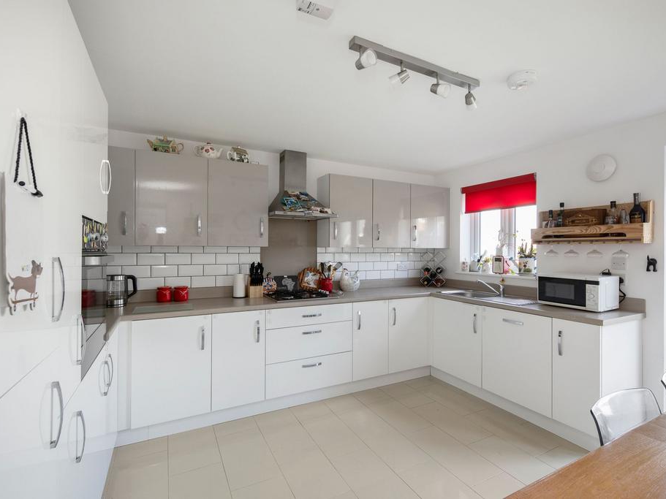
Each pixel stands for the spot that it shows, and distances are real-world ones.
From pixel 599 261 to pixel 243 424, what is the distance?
10.5ft

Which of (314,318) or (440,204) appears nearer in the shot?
(314,318)

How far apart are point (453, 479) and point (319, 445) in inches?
35.8

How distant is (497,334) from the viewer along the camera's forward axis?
2.95 m

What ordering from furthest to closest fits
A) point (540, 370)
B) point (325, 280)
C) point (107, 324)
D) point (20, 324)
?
point (325, 280) > point (540, 370) > point (107, 324) > point (20, 324)

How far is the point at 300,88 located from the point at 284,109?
0.37 meters

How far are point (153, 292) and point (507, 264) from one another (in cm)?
353

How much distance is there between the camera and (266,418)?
2886 millimetres

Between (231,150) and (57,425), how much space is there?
2576 mm

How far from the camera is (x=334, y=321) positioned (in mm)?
3218

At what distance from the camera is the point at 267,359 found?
292 centimetres

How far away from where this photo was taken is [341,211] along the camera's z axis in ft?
11.9

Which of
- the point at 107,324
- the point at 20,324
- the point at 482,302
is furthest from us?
the point at 482,302

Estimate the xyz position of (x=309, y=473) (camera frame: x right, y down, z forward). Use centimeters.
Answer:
(-14, 139, 216)

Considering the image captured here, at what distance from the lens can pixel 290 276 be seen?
3688 millimetres

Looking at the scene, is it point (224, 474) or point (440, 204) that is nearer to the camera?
point (224, 474)

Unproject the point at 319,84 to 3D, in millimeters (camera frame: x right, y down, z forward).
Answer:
(-78, -1011, 2124)

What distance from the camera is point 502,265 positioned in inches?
145

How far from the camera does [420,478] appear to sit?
2.09 meters

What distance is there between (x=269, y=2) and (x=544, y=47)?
4.39 ft

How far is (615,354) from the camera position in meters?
2.38

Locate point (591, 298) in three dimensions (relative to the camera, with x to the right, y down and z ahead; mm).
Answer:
(1895, 359, 2492)

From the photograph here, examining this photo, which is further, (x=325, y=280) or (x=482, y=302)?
(x=325, y=280)
